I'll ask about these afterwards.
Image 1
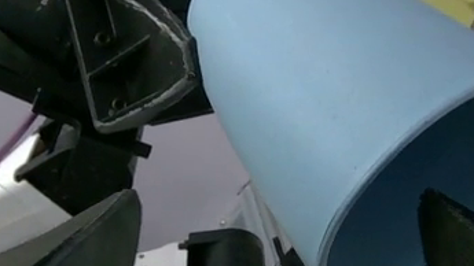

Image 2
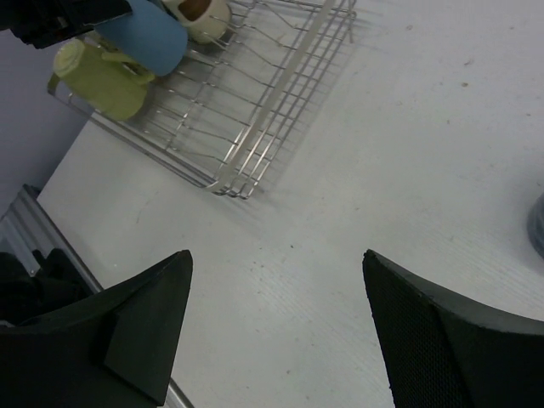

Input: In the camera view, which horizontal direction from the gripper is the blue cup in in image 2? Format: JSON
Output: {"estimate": "left"}
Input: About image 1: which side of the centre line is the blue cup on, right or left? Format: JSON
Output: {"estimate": "right"}
